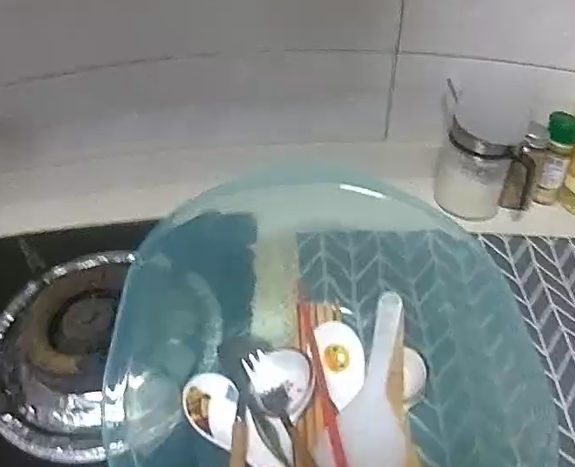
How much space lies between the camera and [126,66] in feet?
1.78

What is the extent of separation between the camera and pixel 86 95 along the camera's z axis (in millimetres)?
560

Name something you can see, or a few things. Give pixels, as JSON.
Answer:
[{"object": "clear blue bowl", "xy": [481, 349]}]

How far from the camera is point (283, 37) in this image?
539mm

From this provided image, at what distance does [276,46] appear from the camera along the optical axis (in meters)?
0.55

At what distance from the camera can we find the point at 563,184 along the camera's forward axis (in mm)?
589

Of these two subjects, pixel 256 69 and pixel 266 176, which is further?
pixel 256 69

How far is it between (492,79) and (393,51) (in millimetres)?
122

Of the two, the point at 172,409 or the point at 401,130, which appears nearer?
the point at 172,409

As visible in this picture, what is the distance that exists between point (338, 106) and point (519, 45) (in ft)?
0.71

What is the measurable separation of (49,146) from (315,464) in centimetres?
47.6

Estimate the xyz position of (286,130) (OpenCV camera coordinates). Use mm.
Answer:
(-2, -118, 609)

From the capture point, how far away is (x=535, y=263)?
20.37 inches

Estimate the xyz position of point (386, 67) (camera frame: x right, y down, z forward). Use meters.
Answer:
(0.104, -0.183, 0.564)

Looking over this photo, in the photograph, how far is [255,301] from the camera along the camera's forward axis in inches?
18.49

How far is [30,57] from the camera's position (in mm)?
519

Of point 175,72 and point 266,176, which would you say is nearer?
point 266,176

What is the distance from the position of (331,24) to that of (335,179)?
0.648 ft
